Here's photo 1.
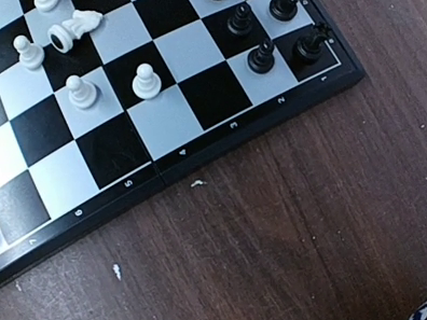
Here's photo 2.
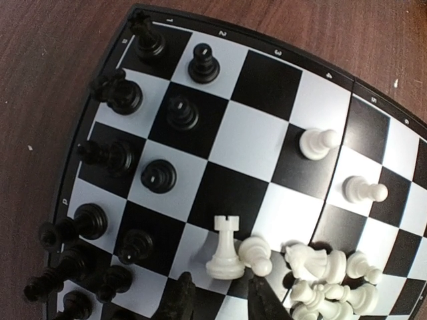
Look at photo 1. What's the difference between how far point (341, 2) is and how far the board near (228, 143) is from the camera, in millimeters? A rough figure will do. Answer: Around 42mm, I think.
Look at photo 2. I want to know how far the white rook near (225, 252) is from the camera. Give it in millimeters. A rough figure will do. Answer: The white rook near (225, 252) sits about 96mm away.
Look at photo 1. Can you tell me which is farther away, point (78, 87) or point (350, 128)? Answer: My answer is point (350, 128).
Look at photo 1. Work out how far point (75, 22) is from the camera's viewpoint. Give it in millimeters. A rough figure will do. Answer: Looks like 193mm.
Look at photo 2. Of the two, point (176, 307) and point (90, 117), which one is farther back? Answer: Point (90, 117) is more distant.
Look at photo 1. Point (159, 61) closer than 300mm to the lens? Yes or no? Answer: yes
